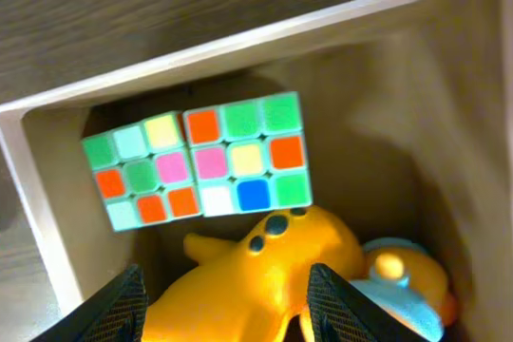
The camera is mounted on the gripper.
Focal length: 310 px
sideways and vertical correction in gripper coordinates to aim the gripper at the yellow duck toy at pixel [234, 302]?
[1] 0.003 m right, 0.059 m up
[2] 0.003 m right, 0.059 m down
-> [2]
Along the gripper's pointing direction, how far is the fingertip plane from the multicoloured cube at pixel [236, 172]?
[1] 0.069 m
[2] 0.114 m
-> [1]
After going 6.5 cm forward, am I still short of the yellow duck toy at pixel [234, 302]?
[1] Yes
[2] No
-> [2]
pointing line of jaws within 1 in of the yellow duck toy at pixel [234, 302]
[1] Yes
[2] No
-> [2]
